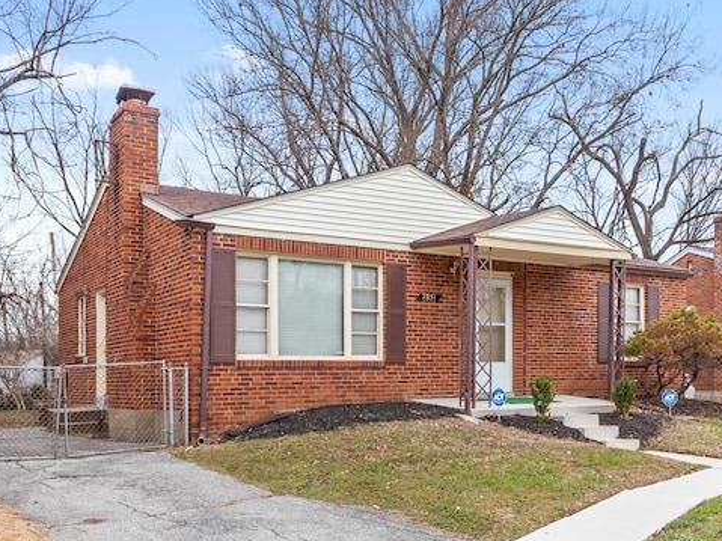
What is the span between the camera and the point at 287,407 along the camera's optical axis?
1180cm

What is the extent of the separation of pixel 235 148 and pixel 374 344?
16.2 meters

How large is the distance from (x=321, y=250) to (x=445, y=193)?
2.67 metres

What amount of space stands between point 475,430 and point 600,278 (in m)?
6.17

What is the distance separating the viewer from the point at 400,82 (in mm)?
25081

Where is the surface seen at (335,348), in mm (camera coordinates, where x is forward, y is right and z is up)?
(12428, -390, -1195)

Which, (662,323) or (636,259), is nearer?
(662,323)

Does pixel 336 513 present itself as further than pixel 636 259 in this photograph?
No

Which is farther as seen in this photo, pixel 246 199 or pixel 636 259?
pixel 636 259

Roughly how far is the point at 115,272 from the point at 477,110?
14395 mm

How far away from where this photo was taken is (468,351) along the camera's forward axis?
38.5 ft

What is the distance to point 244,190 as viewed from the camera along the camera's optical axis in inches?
1092

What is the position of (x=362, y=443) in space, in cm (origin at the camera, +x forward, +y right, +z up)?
(942, 2, -201)

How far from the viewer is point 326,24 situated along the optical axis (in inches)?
927

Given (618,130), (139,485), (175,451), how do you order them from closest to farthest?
(139,485) → (175,451) → (618,130)

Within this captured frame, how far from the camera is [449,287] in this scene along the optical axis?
44.3 ft

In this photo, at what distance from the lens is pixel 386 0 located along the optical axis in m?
23.8

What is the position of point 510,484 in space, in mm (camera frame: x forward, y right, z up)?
(7660, 1412, -2026)

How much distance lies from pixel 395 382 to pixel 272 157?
1467 centimetres

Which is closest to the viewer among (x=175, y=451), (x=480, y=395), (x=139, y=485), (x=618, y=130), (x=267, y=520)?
(x=267, y=520)

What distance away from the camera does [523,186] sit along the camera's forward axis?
88.2ft

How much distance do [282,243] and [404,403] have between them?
9.81ft

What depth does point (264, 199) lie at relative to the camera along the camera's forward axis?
38.6 ft
